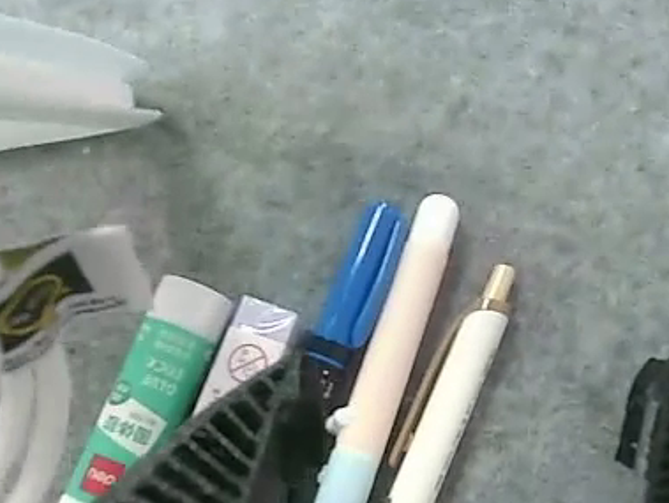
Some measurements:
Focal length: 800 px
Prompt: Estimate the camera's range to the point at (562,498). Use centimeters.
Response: Roughly 18.7 centimeters

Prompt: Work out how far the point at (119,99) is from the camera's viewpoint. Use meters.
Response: Roughly 0.236 meters

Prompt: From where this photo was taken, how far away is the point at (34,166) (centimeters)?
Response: Roughly 24.8 centimeters

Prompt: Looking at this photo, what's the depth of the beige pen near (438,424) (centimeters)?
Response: Roughly 19.2 centimeters

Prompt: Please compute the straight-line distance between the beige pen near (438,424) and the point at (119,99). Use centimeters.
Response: Roughly 13.0 centimeters

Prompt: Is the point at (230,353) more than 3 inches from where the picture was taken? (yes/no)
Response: Yes

